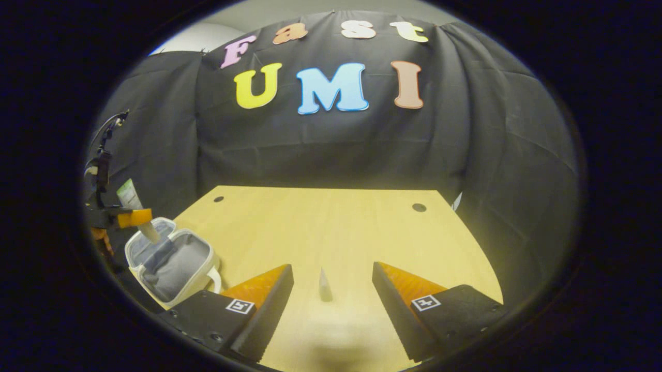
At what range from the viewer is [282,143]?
2.421 feet

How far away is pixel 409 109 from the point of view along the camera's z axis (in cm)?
56.9

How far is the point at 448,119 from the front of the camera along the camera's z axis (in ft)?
1.762

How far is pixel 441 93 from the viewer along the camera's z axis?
1.562ft

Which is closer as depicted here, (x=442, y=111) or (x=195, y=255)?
(x=195, y=255)

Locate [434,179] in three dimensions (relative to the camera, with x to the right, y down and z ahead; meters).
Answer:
(0.521, -0.128, 0.702)

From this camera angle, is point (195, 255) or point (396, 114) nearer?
point (195, 255)

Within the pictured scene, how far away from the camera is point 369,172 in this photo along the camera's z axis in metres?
0.748

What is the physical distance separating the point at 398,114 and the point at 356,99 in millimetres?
194

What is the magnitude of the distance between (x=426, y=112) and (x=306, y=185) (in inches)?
27.52

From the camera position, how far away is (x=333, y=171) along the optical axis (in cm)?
77.2

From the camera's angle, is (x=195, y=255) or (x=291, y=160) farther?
(x=291, y=160)

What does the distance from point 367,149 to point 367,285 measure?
0.608 m

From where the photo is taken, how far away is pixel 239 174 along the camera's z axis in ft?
2.774

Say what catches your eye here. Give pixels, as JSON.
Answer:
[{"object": "pale wooden table", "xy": [331, 228]}]

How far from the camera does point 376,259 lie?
1.203 feet

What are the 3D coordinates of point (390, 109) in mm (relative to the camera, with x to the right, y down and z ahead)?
(270, -444, 588)

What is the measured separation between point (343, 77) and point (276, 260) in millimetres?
800
